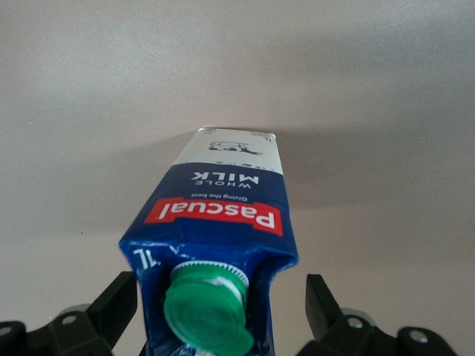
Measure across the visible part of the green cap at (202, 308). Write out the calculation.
Actual size ≈ 2.8 cm
Opposite edges: (164, 308), (244, 308)
Size in the image = 244 - 164 = 80 px
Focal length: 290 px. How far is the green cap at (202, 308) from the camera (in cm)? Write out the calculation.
Depth = focal length × actual size / size in the image = 290 × 2.8 / 80 = 10.2 cm
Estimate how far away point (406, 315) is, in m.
0.36
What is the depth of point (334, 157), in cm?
28.0
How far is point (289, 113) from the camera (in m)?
0.27
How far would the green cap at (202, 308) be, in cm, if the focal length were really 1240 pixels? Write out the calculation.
Depth = focal length × actual size / size in the image = 1240 × 2.8 / 80 = 43.4 cm
